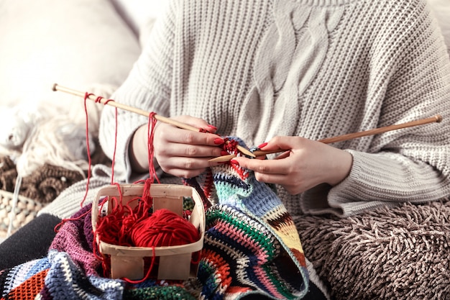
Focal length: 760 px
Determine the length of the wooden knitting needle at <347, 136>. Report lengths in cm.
32.8

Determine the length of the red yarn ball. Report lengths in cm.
8.2

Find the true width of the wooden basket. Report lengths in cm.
14.0

